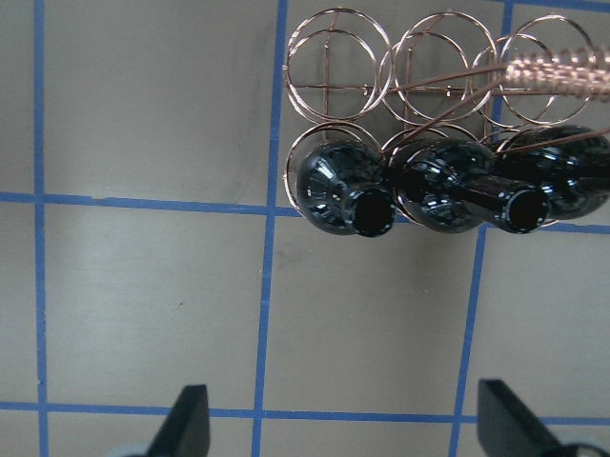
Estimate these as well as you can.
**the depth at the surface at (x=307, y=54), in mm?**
It's about 462 millimetres away.

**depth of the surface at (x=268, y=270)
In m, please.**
Roughly 0.494 metres.

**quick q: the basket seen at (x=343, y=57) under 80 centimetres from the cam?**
yep

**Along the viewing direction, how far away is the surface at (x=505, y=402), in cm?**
Estimated at 12.7 centimetres.

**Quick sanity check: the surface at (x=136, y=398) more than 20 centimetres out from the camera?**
yep

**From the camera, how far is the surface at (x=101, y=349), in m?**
The surface at (x=101, y=349) sits about 0.498 metres away.

